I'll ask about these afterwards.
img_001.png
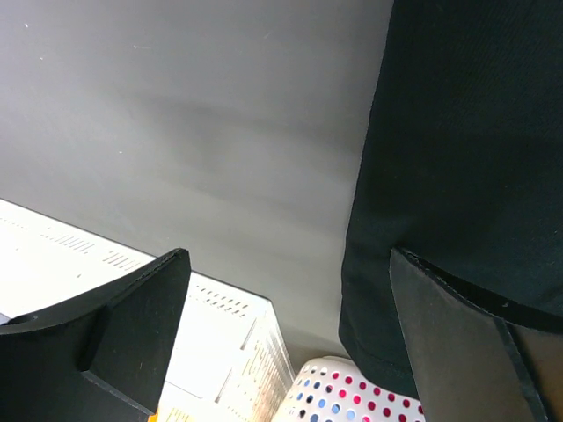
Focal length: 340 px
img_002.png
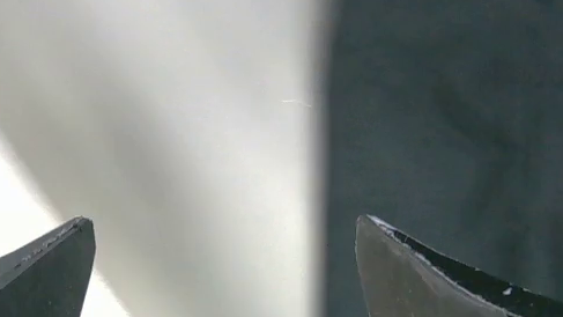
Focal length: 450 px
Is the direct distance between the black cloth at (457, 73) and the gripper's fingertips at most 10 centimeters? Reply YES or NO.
NO
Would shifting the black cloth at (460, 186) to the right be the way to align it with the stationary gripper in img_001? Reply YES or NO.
NO
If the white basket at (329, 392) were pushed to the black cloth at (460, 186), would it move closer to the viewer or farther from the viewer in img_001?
closer
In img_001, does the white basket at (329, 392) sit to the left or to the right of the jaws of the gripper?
right
